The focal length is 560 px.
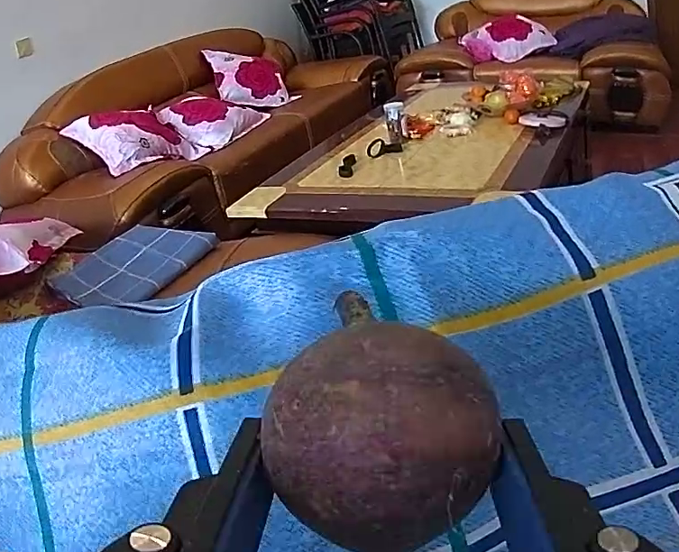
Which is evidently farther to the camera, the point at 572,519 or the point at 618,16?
the point at 618,16

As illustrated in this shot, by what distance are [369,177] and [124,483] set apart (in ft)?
4.12

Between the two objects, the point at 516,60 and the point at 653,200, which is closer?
the point at 653,200

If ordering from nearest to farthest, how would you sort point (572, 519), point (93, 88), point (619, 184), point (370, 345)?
point (572, 519), point (370, 345), point (619, 184), point (93, 88)

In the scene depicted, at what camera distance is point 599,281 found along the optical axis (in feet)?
0.63

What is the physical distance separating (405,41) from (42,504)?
3786 mm

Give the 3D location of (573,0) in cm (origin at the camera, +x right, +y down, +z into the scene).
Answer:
(139.1, -169.5, 286.5)

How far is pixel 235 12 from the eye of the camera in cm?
330.9

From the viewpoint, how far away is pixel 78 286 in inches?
48.15

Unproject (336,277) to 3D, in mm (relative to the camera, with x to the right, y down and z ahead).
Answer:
(-1, 1, 213)

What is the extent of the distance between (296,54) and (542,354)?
12.561 ft

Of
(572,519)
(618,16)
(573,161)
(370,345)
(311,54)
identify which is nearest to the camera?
(572,519)

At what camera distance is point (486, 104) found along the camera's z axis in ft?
5.41

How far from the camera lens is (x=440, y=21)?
3.31m

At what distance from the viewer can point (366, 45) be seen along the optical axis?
133.48 inches

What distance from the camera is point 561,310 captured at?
0.629 ft

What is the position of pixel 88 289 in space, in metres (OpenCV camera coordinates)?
(-0.582, 0.028, 1.194)

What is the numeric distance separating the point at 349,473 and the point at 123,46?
3.06 meters

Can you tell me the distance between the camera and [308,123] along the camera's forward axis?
2.49 metres

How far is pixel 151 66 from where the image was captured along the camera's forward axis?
2.51 metres

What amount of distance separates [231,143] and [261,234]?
0.99 metres

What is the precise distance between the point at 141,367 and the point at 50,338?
0.06m

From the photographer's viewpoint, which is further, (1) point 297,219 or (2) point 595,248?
(1) point 297,219
